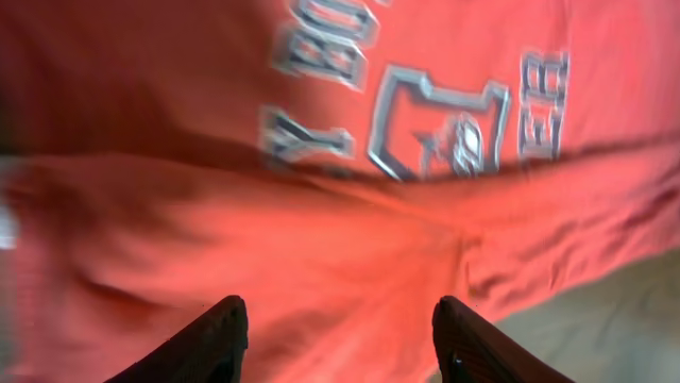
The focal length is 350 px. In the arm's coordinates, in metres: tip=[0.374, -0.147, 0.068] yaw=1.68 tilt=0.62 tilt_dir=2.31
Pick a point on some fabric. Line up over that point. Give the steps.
Fabric: pixel (338, 160)
Spot straight below the gripper: (258, 249)
Gap right in the image ≈ 0.042 m
Gap up in the image ≈ 0.042 m
Image right, in the arm's axes = (cos(yaw), sin(yaw)) = (cos(1.68), sin(1.68)) = (-0.109, 0.994)
Image up, in the arm's axes = (-sin(yaw), cos(yaw)) = (-0.994, -0.109)
Move = gap right * image right + gap up * image up = 0.042 * (-0.109, 0.994) + 0.042 * (-0.994, -0.109) = (-0.046, 0.037) m
New position = tip + move = (0.374, -0.147) + (-0.046, 0.037) = (0.328, -0.110) m
Distance to move = sqrt((-0.046)^2 + 0.037^2) = 0.059 m
Lined up before the move (within 0.02 m)? 0.059 >= 0.02, so no
